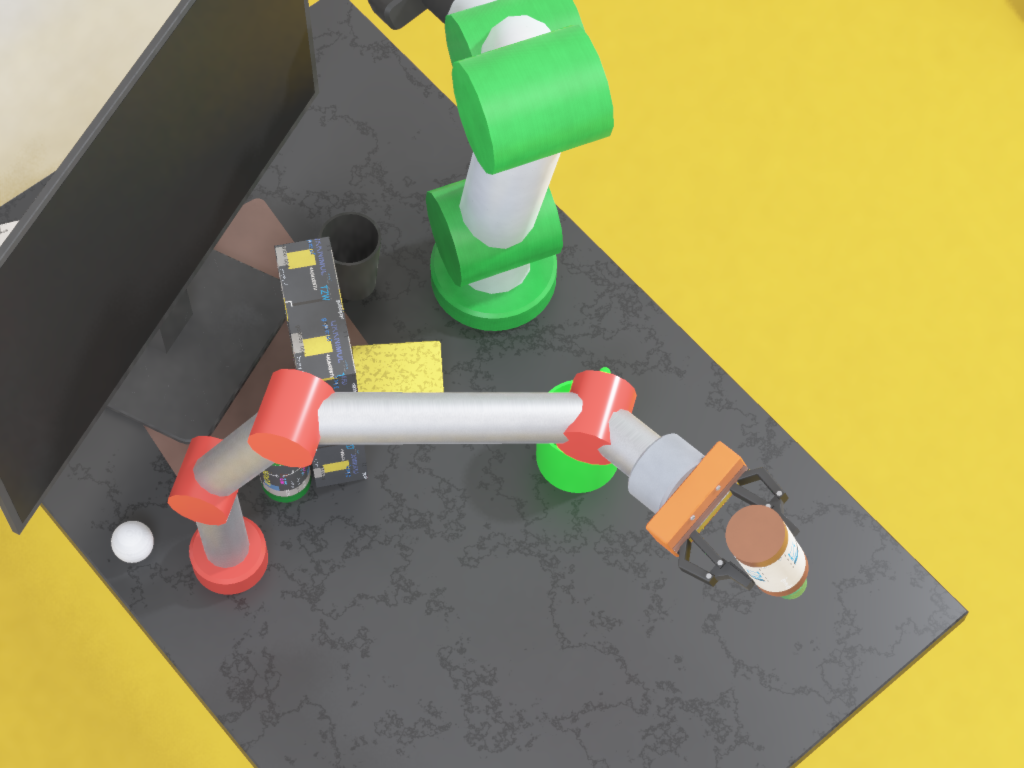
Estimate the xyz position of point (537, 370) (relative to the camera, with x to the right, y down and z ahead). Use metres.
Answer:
(0.028, -0.015, 2.262)

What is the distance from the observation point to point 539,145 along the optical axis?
1.848 m

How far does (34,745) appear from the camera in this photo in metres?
3.003

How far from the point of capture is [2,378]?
74.10 inches

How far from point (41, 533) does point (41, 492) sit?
3.672ft

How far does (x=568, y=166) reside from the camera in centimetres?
348.0

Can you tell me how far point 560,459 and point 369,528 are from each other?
214mm

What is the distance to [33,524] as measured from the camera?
316.5cm

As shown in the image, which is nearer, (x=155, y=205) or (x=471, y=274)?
(x=155, y=205)

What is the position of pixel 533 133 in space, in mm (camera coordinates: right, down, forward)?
(19, -220, 1834)

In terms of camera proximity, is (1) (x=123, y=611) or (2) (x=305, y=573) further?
(1) (x=123, y=611)

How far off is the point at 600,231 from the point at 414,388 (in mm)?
1252

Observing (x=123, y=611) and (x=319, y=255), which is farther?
(x=123, y=611)

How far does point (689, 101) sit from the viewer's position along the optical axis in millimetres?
3545

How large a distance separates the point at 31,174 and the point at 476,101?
3.207 feet

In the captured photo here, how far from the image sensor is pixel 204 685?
6.858ft

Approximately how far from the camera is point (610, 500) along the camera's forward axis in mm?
2191
